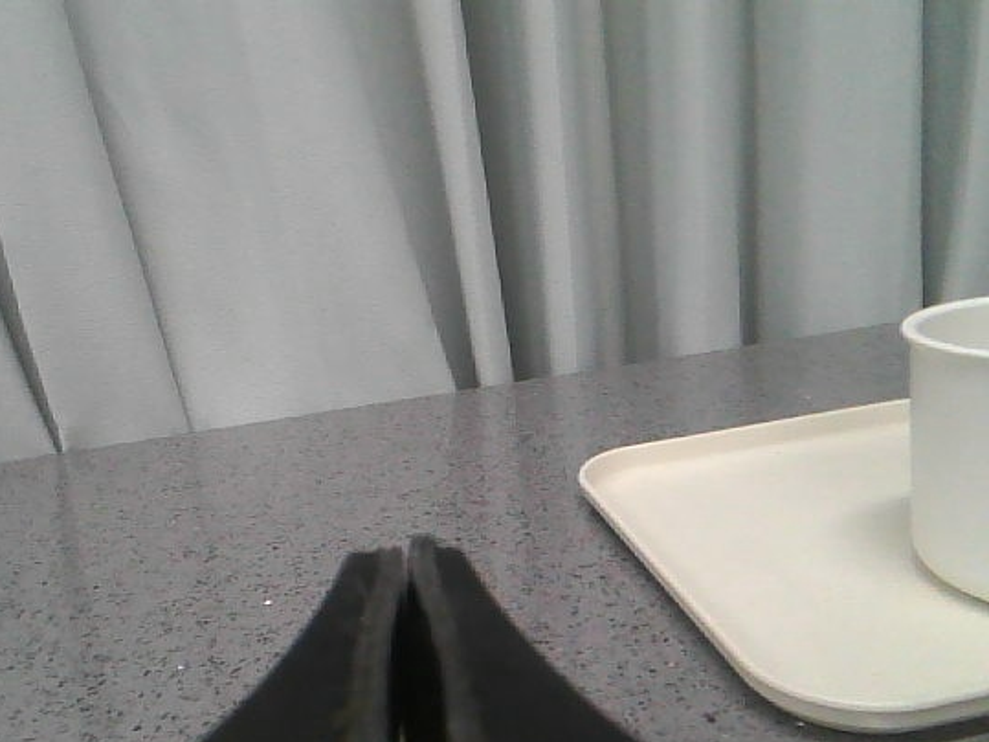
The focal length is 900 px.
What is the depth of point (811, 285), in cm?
67.5
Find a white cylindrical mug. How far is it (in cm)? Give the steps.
Pixel: (949, 542)
Edges: (944, 305), (944, 579)
Size in the image = 579 - 305 = 274 px
Real size ≈ 9.8 cm
Distance = focal length · real size / size in the image = 900 · 9.8 / 274 = 32.2 cm
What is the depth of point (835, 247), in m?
0.662
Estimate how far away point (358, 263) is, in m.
0.614
